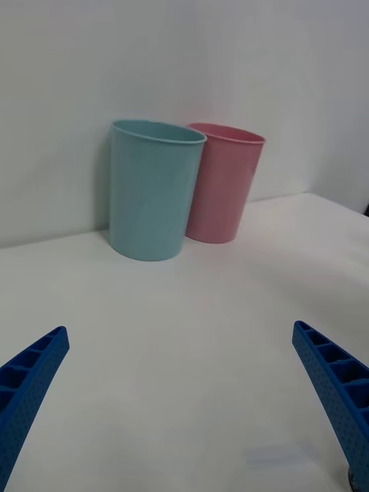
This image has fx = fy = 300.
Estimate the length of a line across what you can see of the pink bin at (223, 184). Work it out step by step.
True span ≈ 27.0 cm
Edges: (224, 243), (226, 126)
Span in the image = sqrt((226 - 224)^2 + (243 - 126)^2) = 117 px
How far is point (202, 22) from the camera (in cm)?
55.8
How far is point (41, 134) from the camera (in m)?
0.492
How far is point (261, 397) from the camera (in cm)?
35.8
